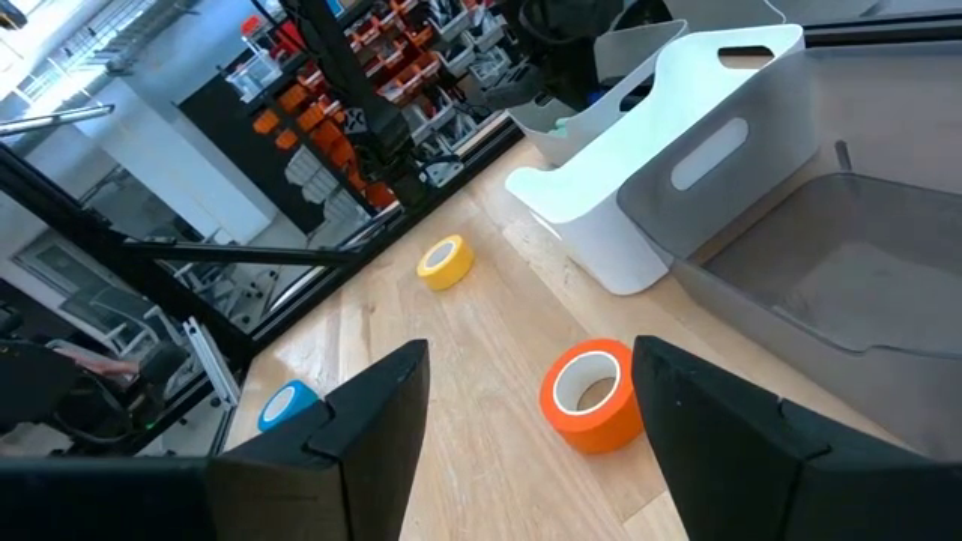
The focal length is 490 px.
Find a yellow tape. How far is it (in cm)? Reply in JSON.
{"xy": [445, 262], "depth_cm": 51.0}
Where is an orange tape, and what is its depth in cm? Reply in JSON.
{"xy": [595, 429], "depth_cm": 25.4}
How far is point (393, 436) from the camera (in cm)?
7.7
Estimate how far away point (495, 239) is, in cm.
53.7
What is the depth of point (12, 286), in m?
3.568
